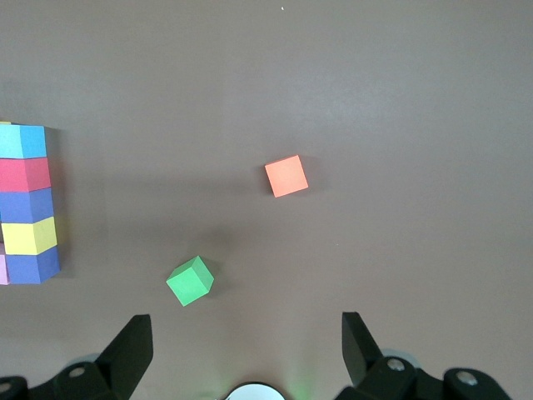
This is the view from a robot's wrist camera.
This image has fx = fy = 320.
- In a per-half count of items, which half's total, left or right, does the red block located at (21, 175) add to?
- Left
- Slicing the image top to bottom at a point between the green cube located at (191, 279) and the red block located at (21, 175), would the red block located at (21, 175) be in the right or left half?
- Left
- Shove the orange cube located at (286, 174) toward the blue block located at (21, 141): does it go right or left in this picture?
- Left
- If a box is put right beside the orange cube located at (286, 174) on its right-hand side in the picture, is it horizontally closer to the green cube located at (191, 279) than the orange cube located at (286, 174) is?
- No
